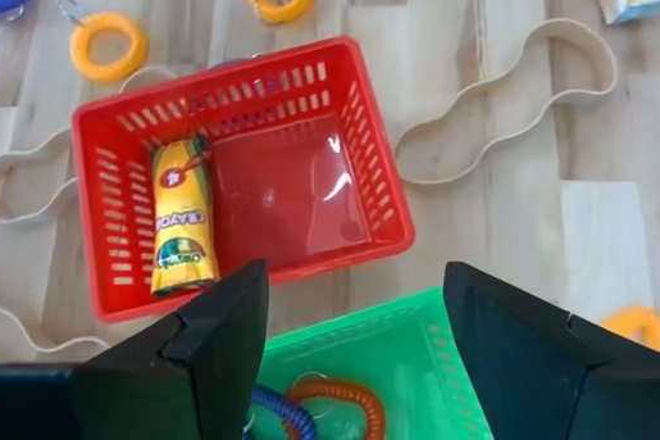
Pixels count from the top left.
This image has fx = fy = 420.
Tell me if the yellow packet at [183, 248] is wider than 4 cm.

no

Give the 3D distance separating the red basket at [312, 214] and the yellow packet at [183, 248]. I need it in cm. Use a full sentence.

Between the red basket at [312, 214] and the yellow packet at [183, 248], the distance is 7.7 cm.

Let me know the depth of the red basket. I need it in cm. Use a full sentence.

Measured from the camera, the red basket is 24.8 cm away.

